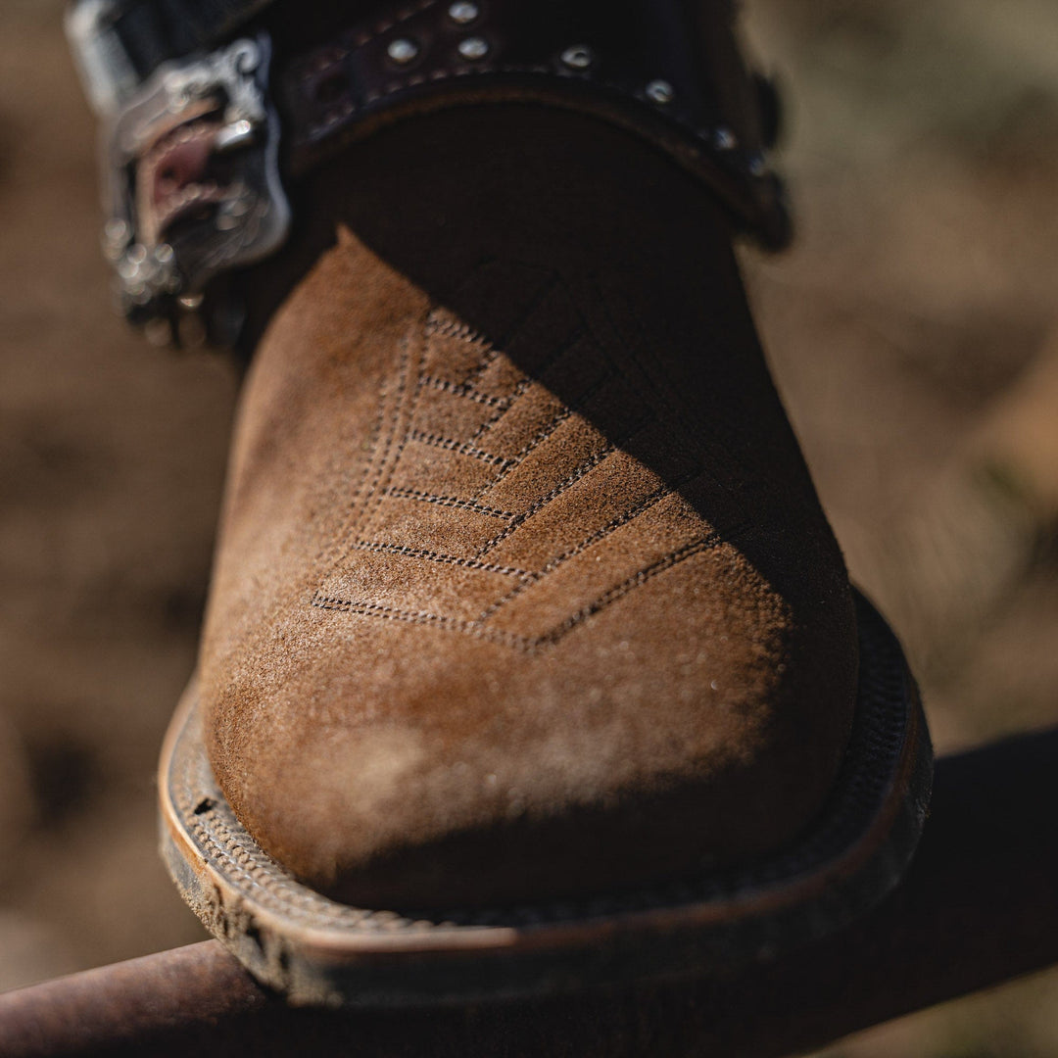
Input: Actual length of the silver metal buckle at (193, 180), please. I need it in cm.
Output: The true length of the silver metal buckle at (193, 180), not its pixel size, is 5.6 centimetres.
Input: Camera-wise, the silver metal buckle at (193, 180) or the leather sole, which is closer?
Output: Looking at the silver metal buckle at (193, 180) and the leather sole, the camera sits closer to the leather sole.
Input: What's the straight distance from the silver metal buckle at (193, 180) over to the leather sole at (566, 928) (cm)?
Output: Taking depth into account, the silver metal buckle at (193, 180) and the leather sole at (566, 928) are 16.1 centimetres apart.
